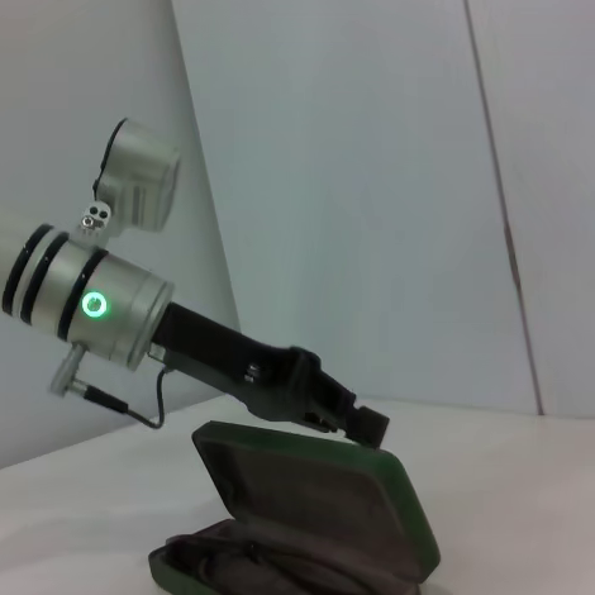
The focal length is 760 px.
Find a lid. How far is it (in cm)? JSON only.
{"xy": [348, 494], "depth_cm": 38.3}
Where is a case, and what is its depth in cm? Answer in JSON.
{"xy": [329, 519], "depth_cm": 40.5}
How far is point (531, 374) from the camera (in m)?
0.629
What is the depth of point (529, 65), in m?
0.571
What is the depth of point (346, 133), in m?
0.755
